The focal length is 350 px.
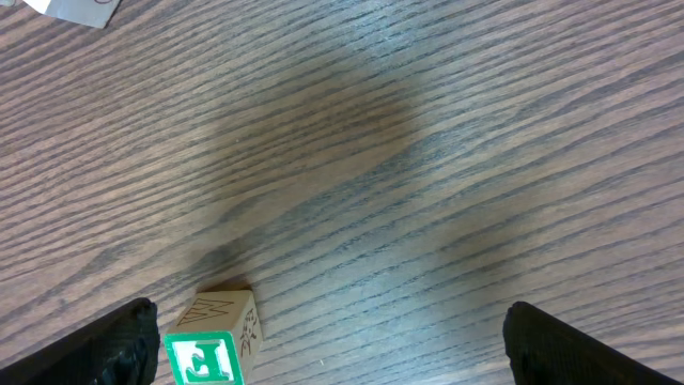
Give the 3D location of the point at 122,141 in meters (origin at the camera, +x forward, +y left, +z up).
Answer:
(0.151, 0.095, 0.022)

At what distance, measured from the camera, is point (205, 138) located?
14.9cm

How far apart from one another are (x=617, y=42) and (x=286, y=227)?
151 millimetres

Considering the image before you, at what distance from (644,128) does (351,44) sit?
123 millimetres

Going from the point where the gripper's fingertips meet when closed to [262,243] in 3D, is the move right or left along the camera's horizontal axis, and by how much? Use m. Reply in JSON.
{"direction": "left", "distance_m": 0.035}

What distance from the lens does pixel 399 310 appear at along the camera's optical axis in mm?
168

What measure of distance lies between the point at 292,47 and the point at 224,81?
0.102ft

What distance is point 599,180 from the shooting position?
0.477 feet

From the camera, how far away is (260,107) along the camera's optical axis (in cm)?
14.4

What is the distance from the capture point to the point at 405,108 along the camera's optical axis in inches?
5.56

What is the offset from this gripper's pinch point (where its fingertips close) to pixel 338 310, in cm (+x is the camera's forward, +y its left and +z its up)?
(7.5, 0.0, -2.4)

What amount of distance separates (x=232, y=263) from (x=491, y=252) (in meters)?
0.12

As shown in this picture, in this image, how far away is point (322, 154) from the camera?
0.15 m

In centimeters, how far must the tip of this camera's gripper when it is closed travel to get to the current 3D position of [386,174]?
7.2

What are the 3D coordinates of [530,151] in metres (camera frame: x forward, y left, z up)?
(0.143, -0.080, 0.017)

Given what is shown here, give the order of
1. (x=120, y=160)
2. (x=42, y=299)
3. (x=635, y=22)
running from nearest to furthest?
(x=635, y=22)
(x=120, y=160)
(x=42, y=299)

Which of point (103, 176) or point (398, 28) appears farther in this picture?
point (103, 176)

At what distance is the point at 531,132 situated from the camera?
5.56 inches

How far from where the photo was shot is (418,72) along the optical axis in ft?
0.45

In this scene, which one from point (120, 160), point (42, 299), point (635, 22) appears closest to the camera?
point (635, 22)

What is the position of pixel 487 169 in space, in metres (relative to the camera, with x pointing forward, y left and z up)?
(0.146, -0.063, 0.009)

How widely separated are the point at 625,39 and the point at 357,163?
11.2 cm

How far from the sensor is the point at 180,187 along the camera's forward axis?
0.511 ft

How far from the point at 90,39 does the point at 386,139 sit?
5.03 inches

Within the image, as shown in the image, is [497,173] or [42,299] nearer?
[497,173]

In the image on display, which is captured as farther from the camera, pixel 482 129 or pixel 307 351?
pixel 307 351

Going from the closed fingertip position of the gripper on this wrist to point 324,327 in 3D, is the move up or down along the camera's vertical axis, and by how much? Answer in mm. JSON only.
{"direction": "down", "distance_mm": 33}
